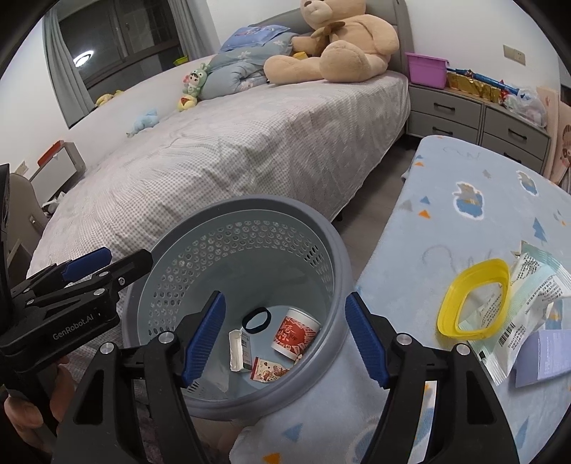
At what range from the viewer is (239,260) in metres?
0.356

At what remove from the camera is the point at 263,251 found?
13.42 inches

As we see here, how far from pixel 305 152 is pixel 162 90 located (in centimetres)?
157.9

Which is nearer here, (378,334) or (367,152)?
(378,334)

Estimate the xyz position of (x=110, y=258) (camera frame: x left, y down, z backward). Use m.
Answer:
(0.175, 0.020, -0.167)

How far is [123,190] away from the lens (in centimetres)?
34.8

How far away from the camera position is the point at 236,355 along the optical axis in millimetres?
363

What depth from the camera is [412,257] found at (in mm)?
200

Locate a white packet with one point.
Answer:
[528, 314]

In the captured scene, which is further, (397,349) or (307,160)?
(307,160)

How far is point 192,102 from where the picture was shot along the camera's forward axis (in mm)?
1225

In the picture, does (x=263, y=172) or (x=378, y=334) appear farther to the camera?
(x=263, y=172)

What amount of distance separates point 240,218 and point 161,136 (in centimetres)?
60.8

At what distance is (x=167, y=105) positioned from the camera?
128.5cm

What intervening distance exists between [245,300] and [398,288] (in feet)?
1.011

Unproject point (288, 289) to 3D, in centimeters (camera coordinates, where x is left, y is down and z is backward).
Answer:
(-0.4, 9.3, -39.7)

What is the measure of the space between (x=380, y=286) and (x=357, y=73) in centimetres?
82.2

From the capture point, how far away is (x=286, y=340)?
345 millimetres
